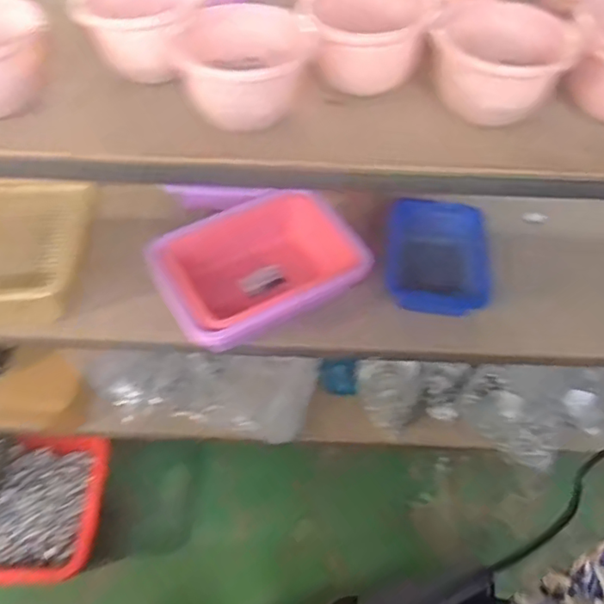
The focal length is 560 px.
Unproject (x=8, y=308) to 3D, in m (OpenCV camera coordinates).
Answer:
(-0.458, 0.010, 0.868)

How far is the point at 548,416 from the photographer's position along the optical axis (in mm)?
1254

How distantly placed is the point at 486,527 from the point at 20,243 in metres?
1.216

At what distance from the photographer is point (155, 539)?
4.167 feet

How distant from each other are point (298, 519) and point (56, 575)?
513 millimetres

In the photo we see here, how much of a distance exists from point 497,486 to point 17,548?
3.600ft

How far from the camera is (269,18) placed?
2.046 feet

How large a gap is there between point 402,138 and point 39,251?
27.64 inches

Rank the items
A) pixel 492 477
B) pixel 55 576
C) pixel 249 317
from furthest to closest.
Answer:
pixel 492 477, pixel 55 576, pixel 249 317

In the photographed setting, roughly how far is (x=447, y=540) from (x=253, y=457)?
1.665ft

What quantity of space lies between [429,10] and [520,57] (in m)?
0.120

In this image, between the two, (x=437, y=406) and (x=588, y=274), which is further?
(x=437, y=406)

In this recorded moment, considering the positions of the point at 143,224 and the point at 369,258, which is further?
the point at 143,224

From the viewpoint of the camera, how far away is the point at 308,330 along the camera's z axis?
2.909 ft

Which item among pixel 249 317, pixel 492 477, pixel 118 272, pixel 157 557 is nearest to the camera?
pixel 249 317

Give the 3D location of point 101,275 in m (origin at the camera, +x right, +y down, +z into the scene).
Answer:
(-0.363, -0.048, 1.012)

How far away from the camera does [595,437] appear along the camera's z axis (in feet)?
4.178

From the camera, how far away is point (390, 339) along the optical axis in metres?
0.891

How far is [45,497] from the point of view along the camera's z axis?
1.211 m

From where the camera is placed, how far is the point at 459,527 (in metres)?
1.379

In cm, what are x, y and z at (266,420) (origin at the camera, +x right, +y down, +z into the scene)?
(-7.6, 24.9, 119.4)

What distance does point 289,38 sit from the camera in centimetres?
63.2
